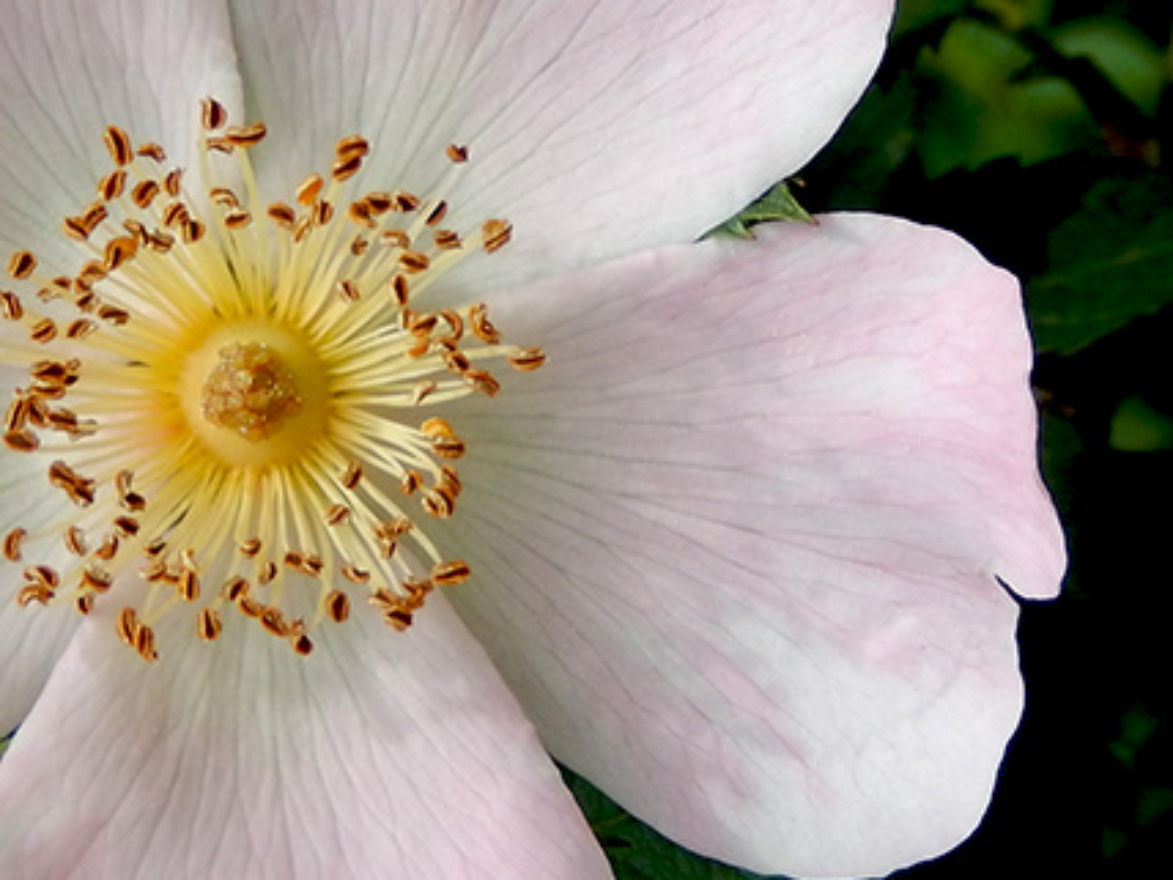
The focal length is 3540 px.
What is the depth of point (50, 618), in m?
0.108
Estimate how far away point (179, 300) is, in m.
0.116
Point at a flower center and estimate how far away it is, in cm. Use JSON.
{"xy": [237, 393], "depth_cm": 11.4}
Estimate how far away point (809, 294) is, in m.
0.102
